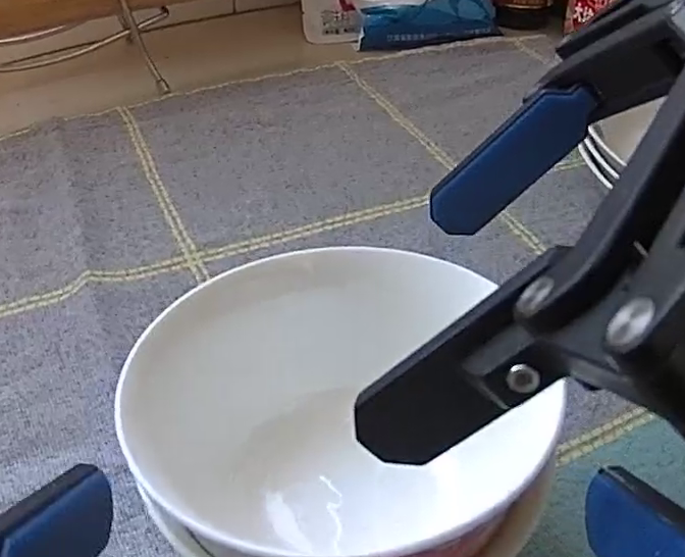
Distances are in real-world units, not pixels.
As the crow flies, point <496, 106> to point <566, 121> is 27.2 centimeters.
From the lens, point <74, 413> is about 26.1 centimeters away.
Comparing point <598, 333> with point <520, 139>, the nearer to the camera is point <598, 333>.
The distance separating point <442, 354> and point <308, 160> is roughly 28.9 centimeters.
